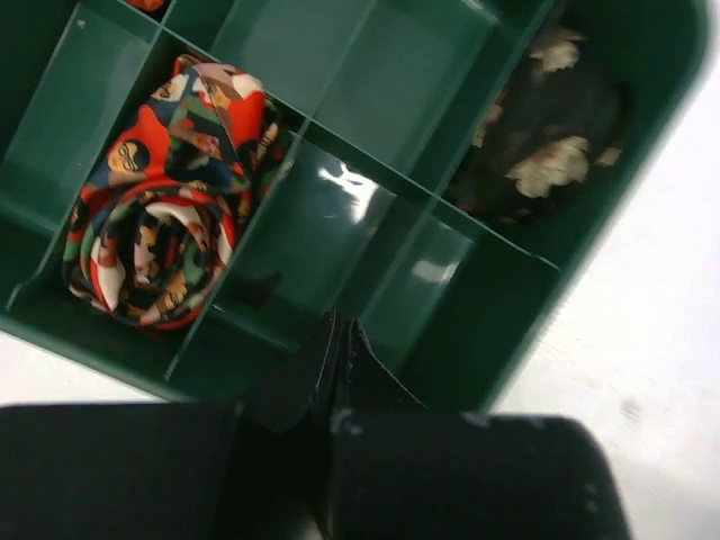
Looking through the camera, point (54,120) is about 0.208 metres away.
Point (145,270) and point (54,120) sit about 0.105 metres from each other.
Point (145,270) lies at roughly 0.166 metres from the camera.
